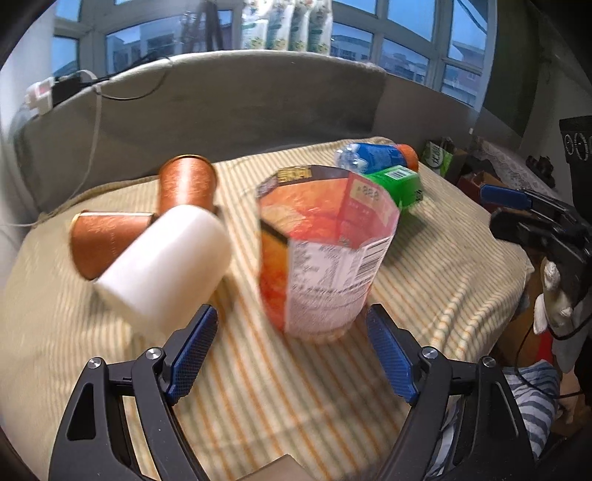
Tell me how far into the scene point <376, 76> sits, measured from the camera. I need it in meters. A rough figure will do.
0.40
Determine whether point <424, 189> is positioned at a distance of less than 0.5 metres from the camera.
yes
What is the distance between the camera and point <142, 113>? I need it in meters. A rough figure will do.
0.27
Distance from camera: which is greater, point <278, 346> or point <319, 118>?
point <319, 118>
Need to know the nearer one: point <251, 323> or point <271, 292>.
point <271, 292>
Using depth, how far is point <424, 189> from point <271, 292>? I need it in meters. A rough figure will do.
0.33
How far is point <251, 323> from point <278, 346>? I need it in meters. A rough figure will do.
0.03
